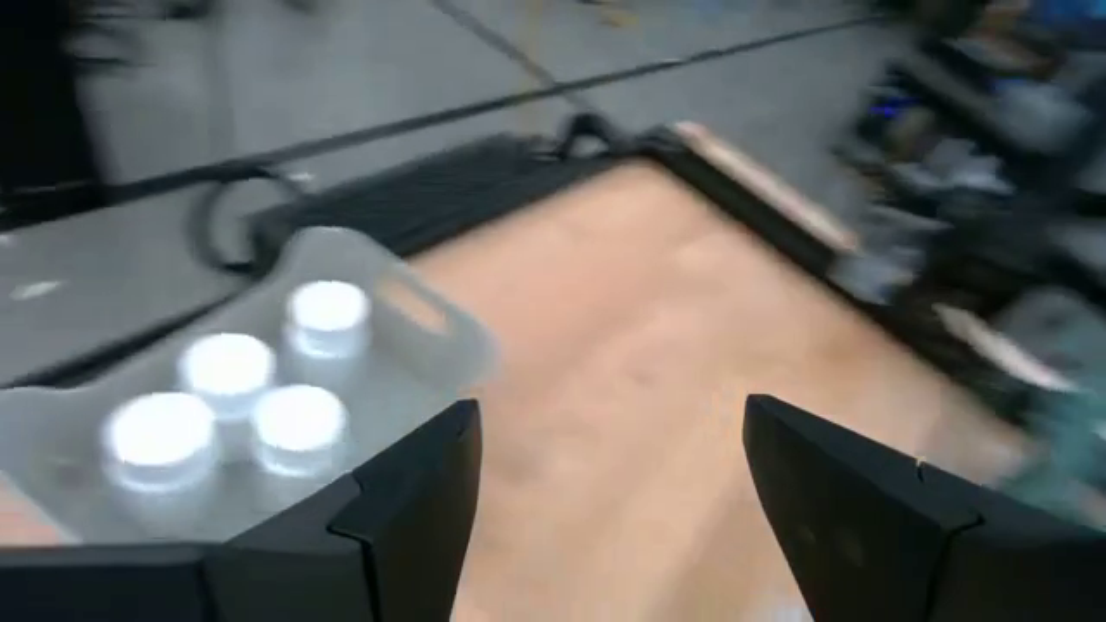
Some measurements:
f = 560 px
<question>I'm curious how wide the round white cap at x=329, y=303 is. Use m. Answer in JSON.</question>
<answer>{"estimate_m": 0.041}</answer>
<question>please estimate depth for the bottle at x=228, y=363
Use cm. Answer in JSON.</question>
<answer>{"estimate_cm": 26.0}</answer>
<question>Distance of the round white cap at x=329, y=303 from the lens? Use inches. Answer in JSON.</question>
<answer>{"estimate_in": 12.0}</answer>
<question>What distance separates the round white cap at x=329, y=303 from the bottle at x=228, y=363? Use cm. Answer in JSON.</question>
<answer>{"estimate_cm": 6.1}</answer>
